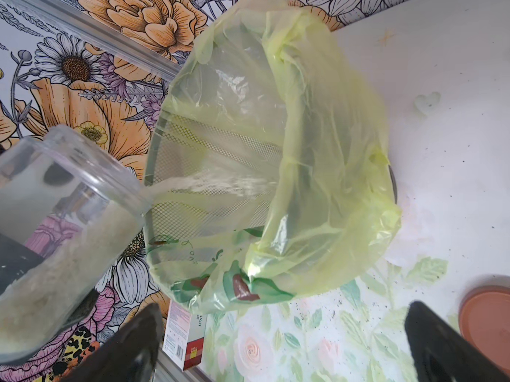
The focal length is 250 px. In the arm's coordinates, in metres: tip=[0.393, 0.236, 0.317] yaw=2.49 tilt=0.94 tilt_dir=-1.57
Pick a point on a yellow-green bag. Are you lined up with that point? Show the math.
Yellow-green bag: pixel (225, 266)
Where the gripper would land if lowered vertically: (434, 258)
Error right in the image: about -0.078 m
Error up in the image: about 0.007 m, after correcting for the viewing angle (in raw pixels, the point is below the landing spot)
Image right, in the arm's axes = (cos(yaw), sin(yaw)) = (cos(2.49), sin(2.49)) = (-0.795, 0.606)
Image up, in the arm's axes = (-sin(yaw), cos(yaw)) = (-0.606, -0.795)
Move = error right * image right + error up * image up = -0.078 * (-0.795, 0.606) + 0.007 * (-0.606, -0.795) = (0.058, -0.053) m
Target = tip + move = (0.393, 0.236) + (0.058, -0.053) = (0.451, 0.183) m
Distance to move = sqrt(0.058^2 + (-0.053)^2) = 0.079 m
Lined up (within 0.02 m)? 0.079 >= 0.02, so no
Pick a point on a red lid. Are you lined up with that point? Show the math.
Red lid: pixel (507, 325)
Where the gripper would land if lowered vertically: (434, 258)
Error right in the image: about 0.064 m
Error up in the image: about -0.059 m
Image right, in the arm's axes = (cos(yaw), sin(yaw)) = (cos(2.49), sin(2.49)) = (-0.795, 0.606)
Image up, in the arm's axes = (-sin(yaw), cos(yaw)) = (-0.606, -0.795)
Move = error right * image right + error up * image up = 0.064 * (-0.795, 0.606) + (-0.059) * (-0.606, -0.795) = (-0.015, 0.086) m
Target = tip + move = (0.393, 0.236) + (-0.015, 0.086) = (0.378, 0.322) m
Distance to move = sqrt((-0.015)^2 + 0.086^2) = 0.087 m
Lined up (within 0.02 m)? 0.087 >= 0.02, so no
